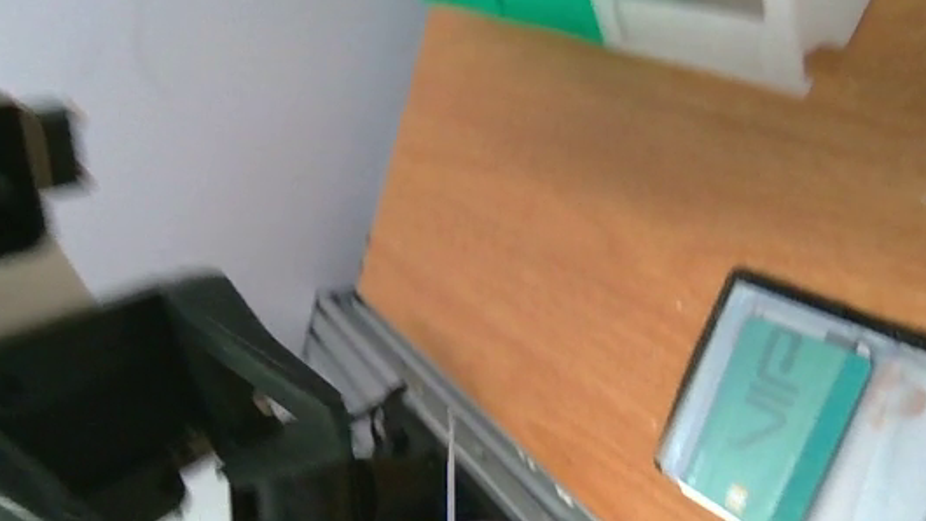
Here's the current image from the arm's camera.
the teal credit card at [788, 390] - width: 5 centimeters
the teal credit card at [788, 390] depth: 28 centimeters
the teal credit card at [788, 390] measured length: 8 centimeters
